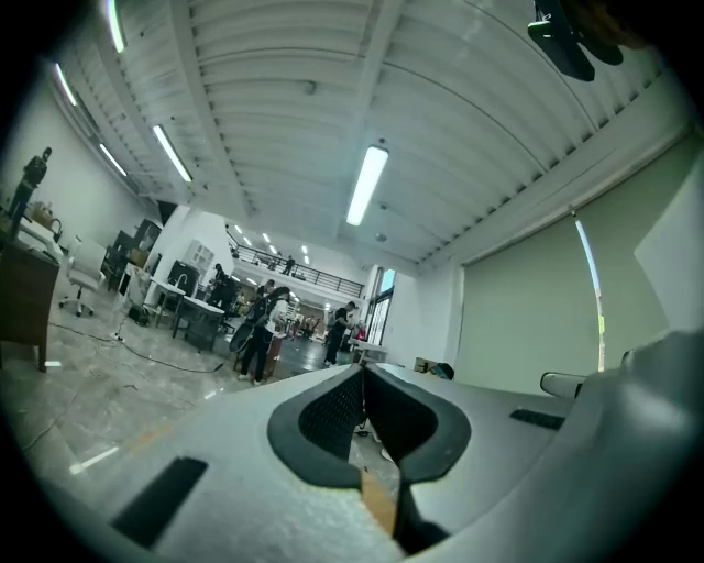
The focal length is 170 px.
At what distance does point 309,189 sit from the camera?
2219 mm

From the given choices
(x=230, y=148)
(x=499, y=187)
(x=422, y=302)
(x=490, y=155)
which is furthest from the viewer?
(x=422, y=302)

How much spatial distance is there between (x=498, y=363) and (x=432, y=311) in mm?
1305

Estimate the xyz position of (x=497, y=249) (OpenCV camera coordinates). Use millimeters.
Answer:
(1857, -437, 1814)

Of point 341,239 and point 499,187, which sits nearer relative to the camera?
point 499,187

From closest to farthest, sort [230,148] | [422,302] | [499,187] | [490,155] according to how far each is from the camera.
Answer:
[490,155] < [499,187] < [230,148] < [422,302]

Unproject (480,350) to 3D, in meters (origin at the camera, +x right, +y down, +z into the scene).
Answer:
(1.527, 0.856, 1.725)

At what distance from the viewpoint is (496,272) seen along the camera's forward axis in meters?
1.823

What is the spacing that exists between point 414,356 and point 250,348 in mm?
2605

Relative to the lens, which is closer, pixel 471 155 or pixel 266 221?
pixel 471 155

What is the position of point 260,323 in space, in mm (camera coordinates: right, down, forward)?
(-1340, 579, 2071)

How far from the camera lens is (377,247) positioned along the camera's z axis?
11.011 ft

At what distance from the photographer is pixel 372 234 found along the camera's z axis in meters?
2.937

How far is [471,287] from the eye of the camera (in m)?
2.213

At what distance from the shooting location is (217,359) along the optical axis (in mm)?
2126

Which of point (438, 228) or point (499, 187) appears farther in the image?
point (438, 228)

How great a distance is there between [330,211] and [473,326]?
2708mm

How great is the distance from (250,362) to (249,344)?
26.3 cm

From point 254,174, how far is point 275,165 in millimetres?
499

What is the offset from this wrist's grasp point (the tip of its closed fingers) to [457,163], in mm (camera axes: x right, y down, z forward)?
(991, -1250, 1214)

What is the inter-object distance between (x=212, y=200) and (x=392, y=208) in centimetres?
371.4

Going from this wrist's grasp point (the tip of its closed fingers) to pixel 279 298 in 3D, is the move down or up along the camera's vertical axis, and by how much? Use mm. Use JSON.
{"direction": "down", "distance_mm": 190}

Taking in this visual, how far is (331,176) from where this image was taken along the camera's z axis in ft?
6.302

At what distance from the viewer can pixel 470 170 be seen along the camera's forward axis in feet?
4.396

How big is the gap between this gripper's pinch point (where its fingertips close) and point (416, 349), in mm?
3001

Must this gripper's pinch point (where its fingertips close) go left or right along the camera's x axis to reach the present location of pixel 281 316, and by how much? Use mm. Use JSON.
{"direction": "left", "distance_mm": 1100}

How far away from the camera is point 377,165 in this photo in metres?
1.307
